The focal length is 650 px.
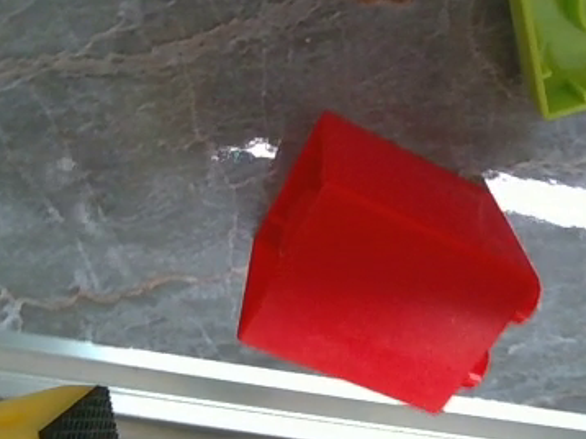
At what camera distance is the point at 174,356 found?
14.7 cm

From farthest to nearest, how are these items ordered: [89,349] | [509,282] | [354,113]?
[89,349] > [354,113] > [509,282]

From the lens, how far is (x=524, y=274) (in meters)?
0.097

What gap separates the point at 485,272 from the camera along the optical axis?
0.096 m

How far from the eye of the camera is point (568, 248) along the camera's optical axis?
0.428 ft

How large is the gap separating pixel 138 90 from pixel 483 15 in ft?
0.207

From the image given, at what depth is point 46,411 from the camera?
0.085m

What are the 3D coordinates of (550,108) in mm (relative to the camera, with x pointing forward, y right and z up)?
(104, 43, 19)

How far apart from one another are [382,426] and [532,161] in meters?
0.075

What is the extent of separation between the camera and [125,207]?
0.130 meters

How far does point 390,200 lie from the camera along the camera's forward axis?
9.6 centimetres

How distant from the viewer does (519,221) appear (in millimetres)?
128

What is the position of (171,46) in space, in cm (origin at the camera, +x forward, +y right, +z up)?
(11.4, -2.1, 3.0)

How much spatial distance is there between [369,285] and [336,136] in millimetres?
27

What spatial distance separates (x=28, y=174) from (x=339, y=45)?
2.50 inches

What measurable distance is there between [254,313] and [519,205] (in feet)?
0.194

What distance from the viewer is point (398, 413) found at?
154mm

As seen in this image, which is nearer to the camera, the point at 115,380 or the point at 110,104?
the point at 110,104

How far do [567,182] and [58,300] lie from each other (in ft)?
0.352

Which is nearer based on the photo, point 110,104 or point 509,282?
point 509,282

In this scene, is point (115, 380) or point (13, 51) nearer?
point (13, 51)

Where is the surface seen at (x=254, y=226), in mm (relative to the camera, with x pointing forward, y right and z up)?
(131, -7, -1)

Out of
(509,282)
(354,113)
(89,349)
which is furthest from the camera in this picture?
(89,349)
